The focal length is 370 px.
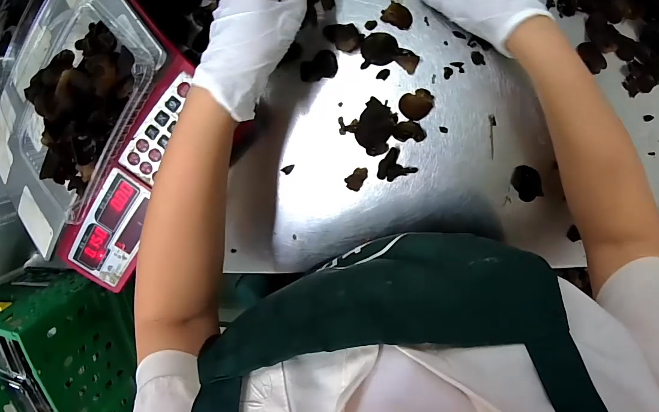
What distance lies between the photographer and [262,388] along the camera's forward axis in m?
0.198

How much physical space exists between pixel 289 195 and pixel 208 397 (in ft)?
0.781

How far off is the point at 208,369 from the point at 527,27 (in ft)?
1.107

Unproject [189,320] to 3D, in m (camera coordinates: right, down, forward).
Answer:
(-0.123, 0.095, 0.293)

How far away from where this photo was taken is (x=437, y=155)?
356mm

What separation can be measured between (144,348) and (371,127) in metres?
0.293

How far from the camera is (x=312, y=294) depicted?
0.248 metres

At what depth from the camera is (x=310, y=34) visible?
0.355 metres

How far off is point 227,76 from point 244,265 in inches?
9.48

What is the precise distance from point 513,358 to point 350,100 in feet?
0.911

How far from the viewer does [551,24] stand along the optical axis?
23.2cm

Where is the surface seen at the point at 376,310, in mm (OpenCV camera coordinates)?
(28, 63, 215)

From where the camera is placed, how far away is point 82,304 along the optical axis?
422 millimetres

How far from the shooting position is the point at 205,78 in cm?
25.2

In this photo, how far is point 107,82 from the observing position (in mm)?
255

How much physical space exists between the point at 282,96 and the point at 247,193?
4.47 inches

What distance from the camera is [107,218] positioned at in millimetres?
367

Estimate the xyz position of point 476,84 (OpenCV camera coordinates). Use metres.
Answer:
(0.141, -0.124, 0.332)
